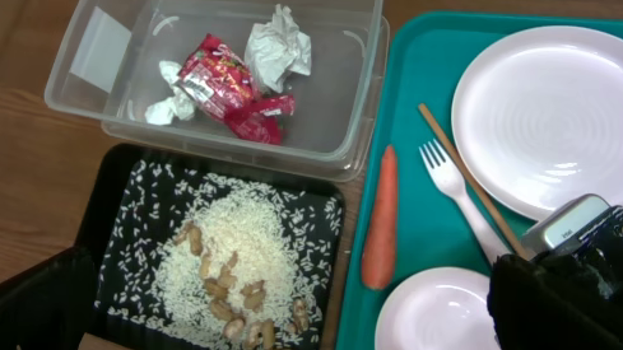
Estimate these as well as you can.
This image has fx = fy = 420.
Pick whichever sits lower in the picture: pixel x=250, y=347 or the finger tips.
pixel x=250, y=347
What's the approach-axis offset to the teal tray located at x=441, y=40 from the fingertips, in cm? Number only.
35.5
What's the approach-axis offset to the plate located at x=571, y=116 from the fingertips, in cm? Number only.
27.0
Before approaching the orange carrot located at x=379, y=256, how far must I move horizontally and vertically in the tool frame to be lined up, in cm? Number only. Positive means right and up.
(+7.4, -18.9)
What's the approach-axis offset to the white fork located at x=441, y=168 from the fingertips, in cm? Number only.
25.9
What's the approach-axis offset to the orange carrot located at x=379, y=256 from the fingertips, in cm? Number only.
20.2
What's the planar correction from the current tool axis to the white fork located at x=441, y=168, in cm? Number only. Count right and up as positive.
(+13.7, -13.5)
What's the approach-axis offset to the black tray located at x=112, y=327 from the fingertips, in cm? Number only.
21.8
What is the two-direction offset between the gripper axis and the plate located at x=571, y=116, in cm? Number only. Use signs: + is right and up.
(+25.3, -8.6)
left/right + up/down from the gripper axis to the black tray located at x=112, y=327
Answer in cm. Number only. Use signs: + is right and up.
(-18.8, -30.4)
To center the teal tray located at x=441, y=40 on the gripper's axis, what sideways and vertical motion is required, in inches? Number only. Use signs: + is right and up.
(+6.0, -1.5)
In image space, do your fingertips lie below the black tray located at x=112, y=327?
no
